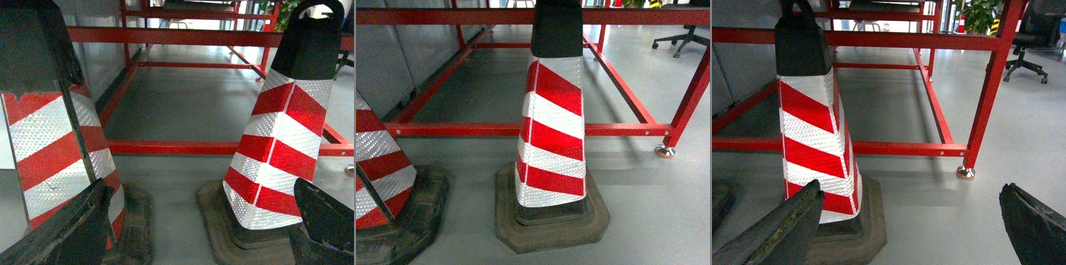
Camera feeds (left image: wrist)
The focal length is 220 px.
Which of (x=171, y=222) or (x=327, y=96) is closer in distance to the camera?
(x=327, y=96)

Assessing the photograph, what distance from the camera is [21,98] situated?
1.205 feet

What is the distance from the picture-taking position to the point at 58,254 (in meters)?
0.064

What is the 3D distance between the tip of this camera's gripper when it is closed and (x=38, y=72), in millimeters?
370

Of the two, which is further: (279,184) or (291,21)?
(279,184)

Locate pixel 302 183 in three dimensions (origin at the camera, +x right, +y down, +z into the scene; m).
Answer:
(0.052, 0.020, 0.096)

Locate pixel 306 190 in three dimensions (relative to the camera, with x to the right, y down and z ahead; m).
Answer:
(0.051, 0.022, 0.091)

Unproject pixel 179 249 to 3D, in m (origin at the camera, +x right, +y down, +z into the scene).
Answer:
(-0.010, 0.329, 0.653)

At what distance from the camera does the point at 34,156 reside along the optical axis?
0.411m

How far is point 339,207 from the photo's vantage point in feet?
0.255

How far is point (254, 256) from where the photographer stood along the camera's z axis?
24.18 inches

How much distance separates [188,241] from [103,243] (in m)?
0.653

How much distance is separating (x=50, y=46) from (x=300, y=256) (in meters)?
0.403

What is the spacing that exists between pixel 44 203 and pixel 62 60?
0.277 m

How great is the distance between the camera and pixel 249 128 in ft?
1.967

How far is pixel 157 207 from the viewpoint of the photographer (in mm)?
785

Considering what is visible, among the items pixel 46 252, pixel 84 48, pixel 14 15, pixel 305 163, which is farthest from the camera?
pixel 84 48

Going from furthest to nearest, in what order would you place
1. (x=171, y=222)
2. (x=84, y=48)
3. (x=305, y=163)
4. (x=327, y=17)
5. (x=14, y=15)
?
(x=84, y=48) → (x=171, y=222) → (x=305, y=163) → (x=327, y=17) → (x=14, y=15)

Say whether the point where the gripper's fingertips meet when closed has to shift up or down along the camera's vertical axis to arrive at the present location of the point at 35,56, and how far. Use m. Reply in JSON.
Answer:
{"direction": "up", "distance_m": 0.149}

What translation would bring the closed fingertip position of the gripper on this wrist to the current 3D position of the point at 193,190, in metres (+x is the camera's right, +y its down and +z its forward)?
(0.036, 0.180, 0.762)

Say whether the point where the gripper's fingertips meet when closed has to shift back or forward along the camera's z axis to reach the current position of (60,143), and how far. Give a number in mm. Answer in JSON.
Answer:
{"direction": "forward", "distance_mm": 309}

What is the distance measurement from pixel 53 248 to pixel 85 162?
0.399 metres

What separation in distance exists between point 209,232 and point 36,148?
1.696ft

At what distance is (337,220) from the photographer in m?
0.075

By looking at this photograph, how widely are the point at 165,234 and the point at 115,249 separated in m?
0.181

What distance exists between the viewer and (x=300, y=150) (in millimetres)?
523
